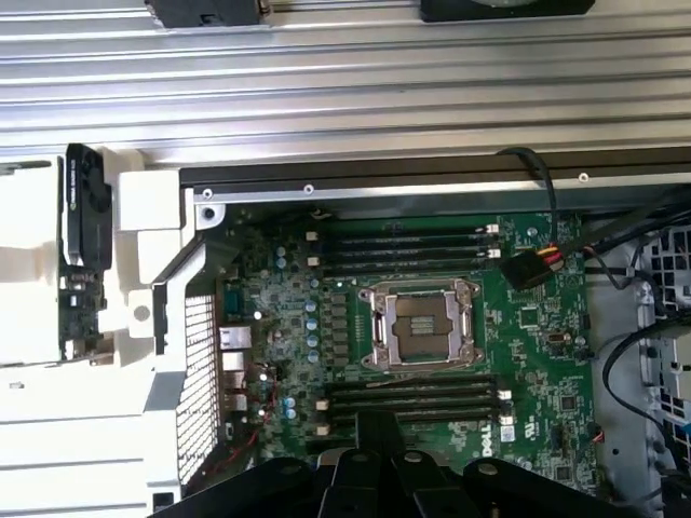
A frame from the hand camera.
estimated depth of the ribbed metal bench at pixel (378, 97) (millimeters):
390
estimated depth of the white holder at pixel (34, 282) (millimeters):
357
estimated depth of the point at (557, 40) (millimeters):
394
estimated depth of the point at (66, 453) (millimeters):
372
estimated depth of the point at (85, 348) (millimeters):
310
